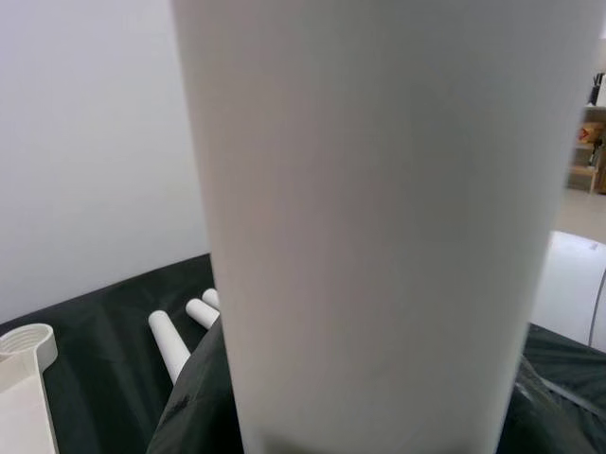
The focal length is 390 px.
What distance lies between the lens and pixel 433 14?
0.04 metres

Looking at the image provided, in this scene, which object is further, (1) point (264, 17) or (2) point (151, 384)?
(2) point (151, 384)

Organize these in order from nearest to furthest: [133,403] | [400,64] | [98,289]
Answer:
[400,64] < [133,403] < [98,289]

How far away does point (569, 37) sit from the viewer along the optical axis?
4.3 centimetres

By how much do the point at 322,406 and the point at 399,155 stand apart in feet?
0.13

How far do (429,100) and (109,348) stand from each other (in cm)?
50.5

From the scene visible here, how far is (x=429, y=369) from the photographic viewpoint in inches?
2.21

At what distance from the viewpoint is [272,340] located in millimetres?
57

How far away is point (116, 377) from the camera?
40.9 cm

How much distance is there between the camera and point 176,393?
0.07 m

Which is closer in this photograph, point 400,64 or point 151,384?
point 400,64

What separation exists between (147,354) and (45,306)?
22.7 cm

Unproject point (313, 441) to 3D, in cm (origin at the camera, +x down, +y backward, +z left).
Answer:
(3.4, -6.1, -0.1)

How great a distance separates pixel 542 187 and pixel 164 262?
0.70 meters

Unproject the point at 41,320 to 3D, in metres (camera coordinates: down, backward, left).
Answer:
(0.124, -0.507, 0.357)

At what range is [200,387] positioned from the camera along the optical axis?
0.217ft

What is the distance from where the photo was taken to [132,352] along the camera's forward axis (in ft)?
1.46

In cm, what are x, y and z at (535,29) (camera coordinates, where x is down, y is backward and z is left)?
(-2.2, -4.1, -2.5)

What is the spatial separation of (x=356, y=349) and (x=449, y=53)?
0.04 m

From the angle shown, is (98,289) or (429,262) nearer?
(429,262)

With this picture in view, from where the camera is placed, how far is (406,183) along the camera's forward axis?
0.150 ft

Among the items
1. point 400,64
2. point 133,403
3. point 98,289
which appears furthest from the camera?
point 98,289
